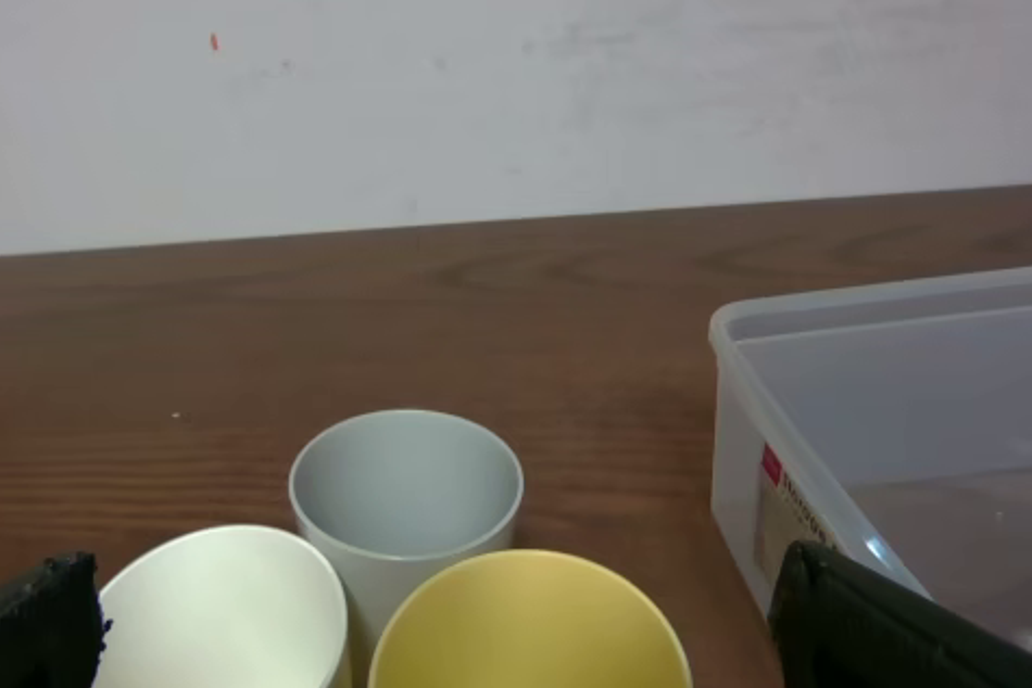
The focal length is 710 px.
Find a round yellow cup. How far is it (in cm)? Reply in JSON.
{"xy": [526, 639], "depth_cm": 20.7}
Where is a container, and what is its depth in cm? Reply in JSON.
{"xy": [917, 393], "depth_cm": 29.6}
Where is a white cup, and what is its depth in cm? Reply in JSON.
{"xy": [227, 654], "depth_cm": 23.1}
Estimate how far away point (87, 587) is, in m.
0.094
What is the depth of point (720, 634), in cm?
26.5
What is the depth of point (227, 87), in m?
0.550
